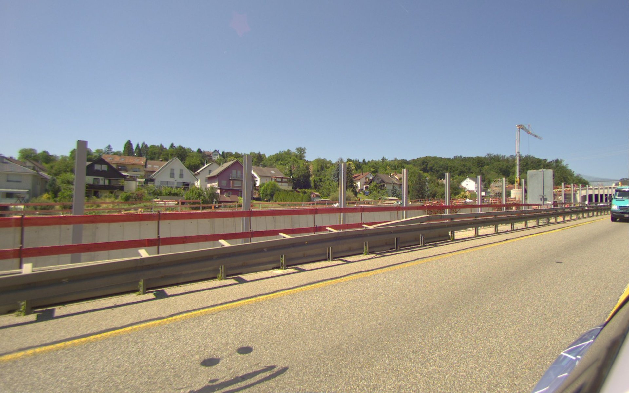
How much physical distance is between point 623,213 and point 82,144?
1108 inches

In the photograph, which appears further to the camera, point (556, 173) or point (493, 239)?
point (556, 173)

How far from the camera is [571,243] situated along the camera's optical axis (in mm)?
10290

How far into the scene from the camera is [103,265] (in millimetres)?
26460

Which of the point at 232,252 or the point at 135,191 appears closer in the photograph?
the point at 232,252

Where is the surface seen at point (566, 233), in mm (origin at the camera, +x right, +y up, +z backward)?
(10564, -1612, -13430)

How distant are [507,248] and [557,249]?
130 cm

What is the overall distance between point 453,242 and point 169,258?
26.4 metres

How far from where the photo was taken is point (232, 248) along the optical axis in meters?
33.9

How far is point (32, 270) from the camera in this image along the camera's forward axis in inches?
933

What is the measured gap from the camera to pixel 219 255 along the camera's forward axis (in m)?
32.9

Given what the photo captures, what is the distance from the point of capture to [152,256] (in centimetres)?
2892

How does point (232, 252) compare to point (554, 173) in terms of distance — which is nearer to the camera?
point (554, 173)

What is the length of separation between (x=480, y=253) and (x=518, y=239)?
3.85m

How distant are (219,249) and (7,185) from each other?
4904 cm

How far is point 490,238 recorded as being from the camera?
37.7 feet

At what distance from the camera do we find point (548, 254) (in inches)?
325

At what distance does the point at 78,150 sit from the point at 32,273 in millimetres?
21789

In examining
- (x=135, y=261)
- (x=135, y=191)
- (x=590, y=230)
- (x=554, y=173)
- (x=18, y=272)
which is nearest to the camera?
(x=590, y=230)

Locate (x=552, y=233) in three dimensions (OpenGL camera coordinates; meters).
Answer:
(9.72, -1.60, -13.07)

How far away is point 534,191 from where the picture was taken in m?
19.9

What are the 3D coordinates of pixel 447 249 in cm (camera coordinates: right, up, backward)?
(385, -153, -908)

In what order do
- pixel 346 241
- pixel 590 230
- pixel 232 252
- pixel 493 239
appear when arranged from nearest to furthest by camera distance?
pixel 346 241 < pixel 493 239 < pixel 590 230 < pixel 232 252
